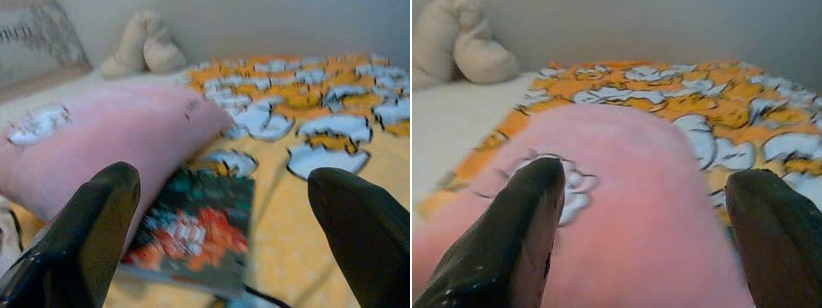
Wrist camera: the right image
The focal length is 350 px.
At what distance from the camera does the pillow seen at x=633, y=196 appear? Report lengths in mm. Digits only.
272
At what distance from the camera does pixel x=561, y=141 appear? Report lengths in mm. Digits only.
338
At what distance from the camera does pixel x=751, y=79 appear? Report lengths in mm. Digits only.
1046
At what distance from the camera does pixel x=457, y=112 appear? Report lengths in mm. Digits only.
888
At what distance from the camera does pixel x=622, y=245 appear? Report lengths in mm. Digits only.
245
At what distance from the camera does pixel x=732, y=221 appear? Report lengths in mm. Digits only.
105
